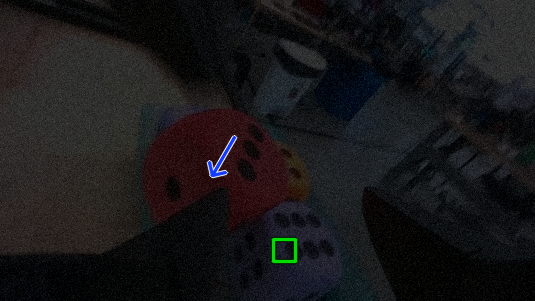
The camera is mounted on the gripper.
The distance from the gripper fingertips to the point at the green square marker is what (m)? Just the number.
0.126
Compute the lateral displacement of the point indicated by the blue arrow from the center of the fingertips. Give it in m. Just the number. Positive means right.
-0.045
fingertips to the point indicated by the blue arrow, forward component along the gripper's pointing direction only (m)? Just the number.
0.053
